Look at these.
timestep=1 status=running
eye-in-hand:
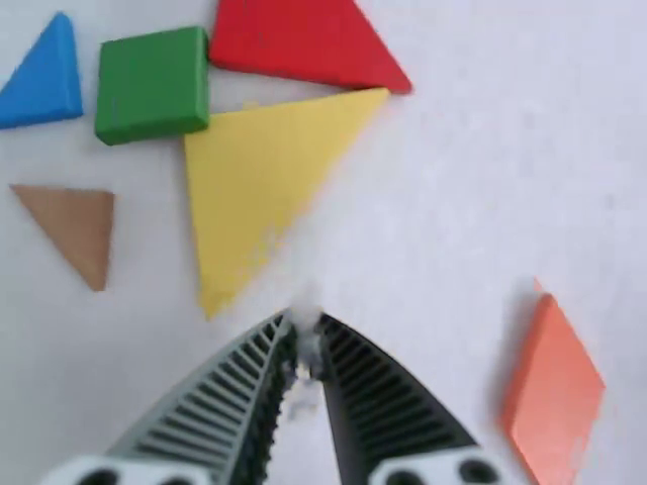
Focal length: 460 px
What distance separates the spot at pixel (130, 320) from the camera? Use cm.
16.1
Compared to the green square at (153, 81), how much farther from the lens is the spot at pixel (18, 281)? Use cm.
2.4
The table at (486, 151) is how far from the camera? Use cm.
14.8
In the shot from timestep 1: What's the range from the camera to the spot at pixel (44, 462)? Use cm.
16.6
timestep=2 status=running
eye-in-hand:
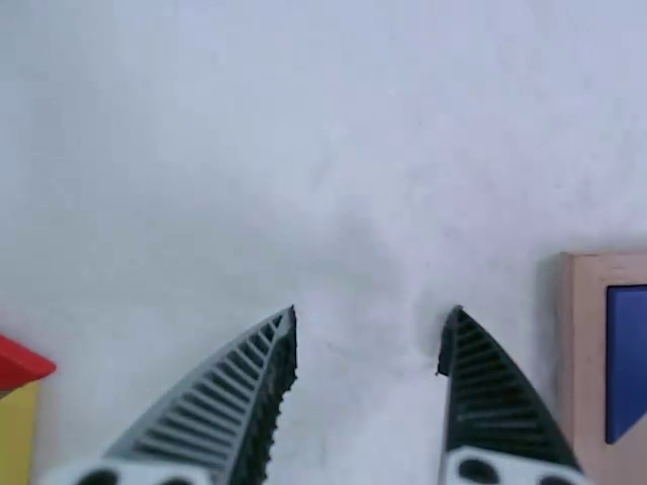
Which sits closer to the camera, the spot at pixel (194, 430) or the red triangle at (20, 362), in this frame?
spot at pixel (194, 430)
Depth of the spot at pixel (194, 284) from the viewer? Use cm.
14.4
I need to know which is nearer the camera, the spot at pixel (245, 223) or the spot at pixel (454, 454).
spot at pixel (454, 454)
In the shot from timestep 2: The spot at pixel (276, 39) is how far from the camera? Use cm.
13.6
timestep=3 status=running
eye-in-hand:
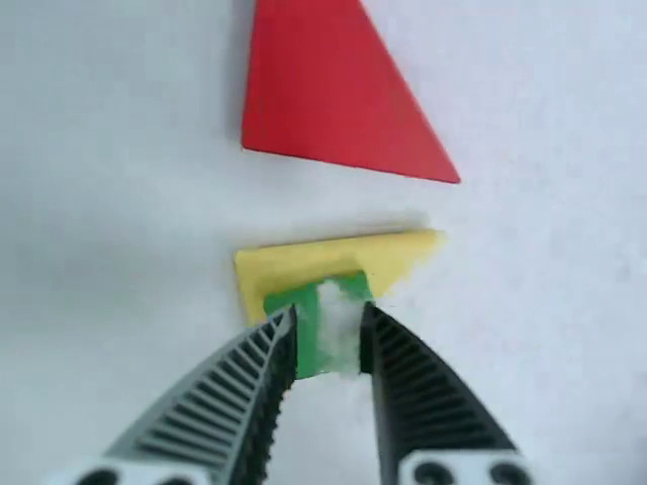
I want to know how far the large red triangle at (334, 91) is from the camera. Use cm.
12.6
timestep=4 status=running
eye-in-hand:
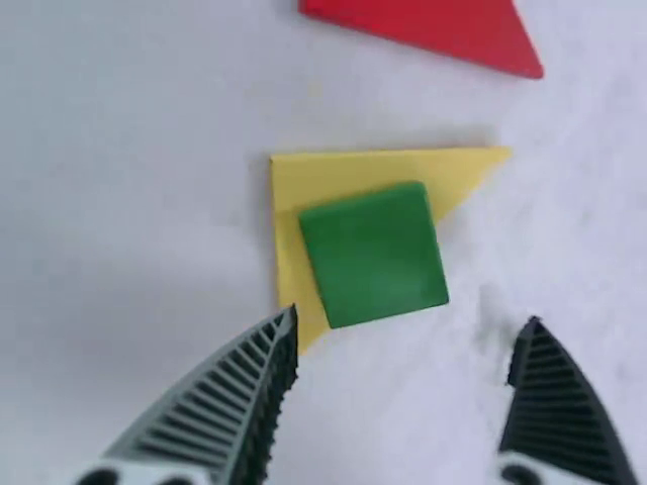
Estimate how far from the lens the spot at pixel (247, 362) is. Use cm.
10.4
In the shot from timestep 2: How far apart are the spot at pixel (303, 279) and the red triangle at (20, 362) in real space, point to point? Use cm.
9.1
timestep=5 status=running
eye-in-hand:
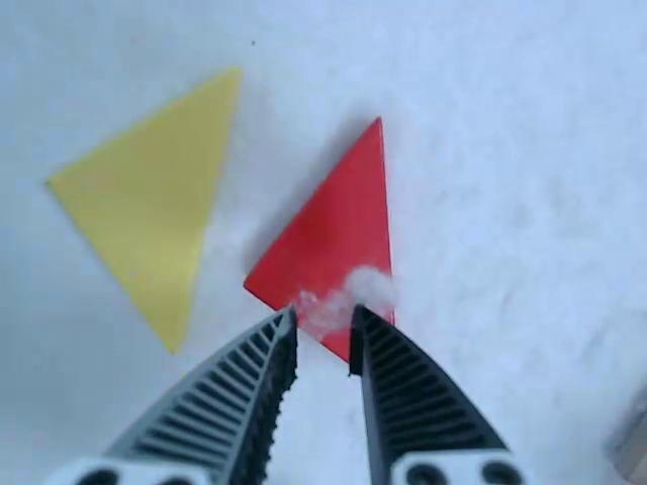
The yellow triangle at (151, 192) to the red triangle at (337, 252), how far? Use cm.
6.2
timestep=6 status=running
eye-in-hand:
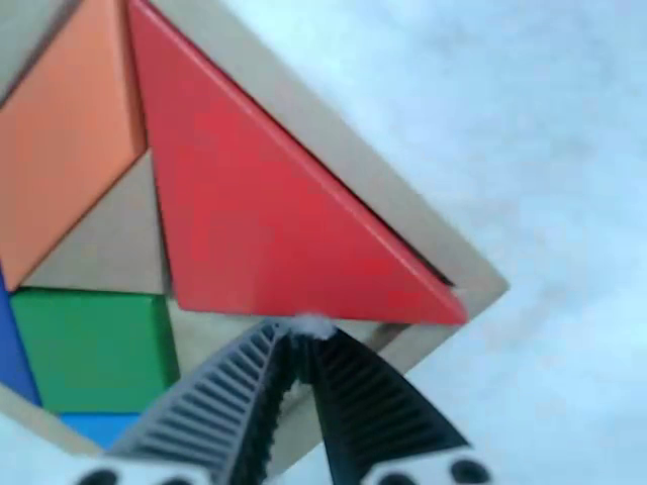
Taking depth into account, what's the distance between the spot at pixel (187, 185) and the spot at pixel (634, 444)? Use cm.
13.9
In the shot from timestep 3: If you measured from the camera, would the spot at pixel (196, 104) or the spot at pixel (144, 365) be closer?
spot at pixel (196, 104)
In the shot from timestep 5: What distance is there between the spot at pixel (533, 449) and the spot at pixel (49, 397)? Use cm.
18.2
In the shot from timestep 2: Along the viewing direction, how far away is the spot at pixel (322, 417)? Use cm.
14.7
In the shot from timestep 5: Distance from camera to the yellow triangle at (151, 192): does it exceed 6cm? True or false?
True.
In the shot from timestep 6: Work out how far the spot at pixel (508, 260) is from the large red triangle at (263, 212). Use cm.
5.9
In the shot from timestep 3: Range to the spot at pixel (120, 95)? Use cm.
13.1
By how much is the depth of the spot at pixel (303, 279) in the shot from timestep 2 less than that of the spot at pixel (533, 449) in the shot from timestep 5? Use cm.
2.8
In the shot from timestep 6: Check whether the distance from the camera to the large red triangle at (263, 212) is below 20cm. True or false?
True.
